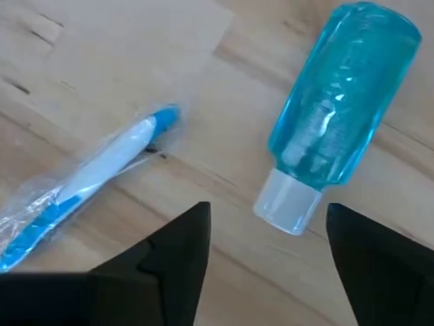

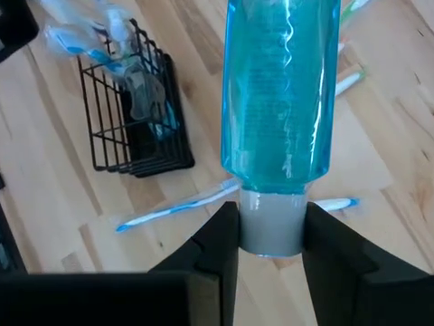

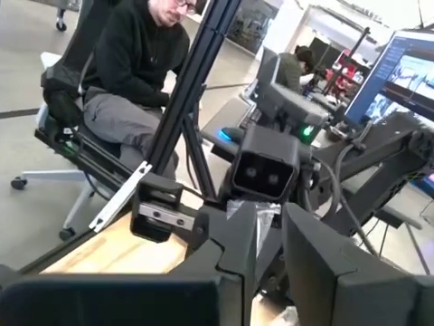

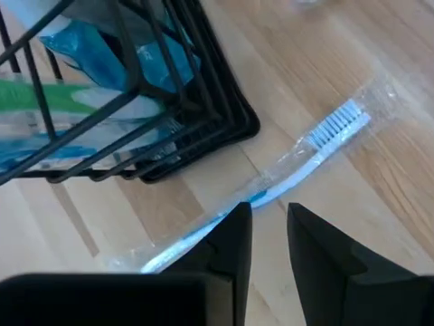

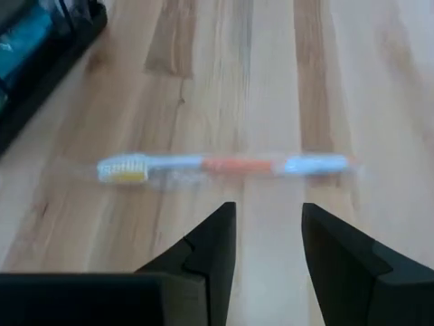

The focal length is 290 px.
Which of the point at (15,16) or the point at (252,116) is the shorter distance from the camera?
point at (15,16)

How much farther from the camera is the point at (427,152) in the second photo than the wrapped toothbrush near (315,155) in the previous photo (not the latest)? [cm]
16.5

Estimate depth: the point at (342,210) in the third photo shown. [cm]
46.9

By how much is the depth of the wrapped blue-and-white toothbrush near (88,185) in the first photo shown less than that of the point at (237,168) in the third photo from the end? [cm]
8.5

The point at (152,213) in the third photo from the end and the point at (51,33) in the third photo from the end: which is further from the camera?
point at (51,33) in the third photo from the end

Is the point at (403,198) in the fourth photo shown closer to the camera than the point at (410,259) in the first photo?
no

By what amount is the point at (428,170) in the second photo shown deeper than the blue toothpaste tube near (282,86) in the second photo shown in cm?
23.6

